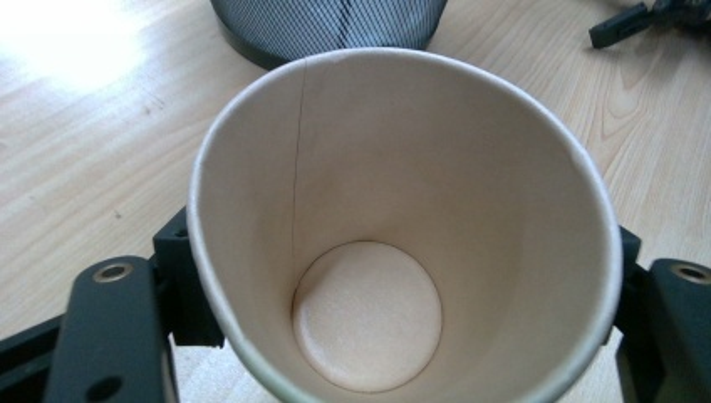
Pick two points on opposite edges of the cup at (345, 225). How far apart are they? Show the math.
True size ≈ 7.8 cm
Endpoints: (190, 225), (616, 225)
Size in pixels = 616 − 190 = 426 px
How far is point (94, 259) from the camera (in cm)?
19.0
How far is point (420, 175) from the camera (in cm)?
12.2
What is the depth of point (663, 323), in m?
0.061
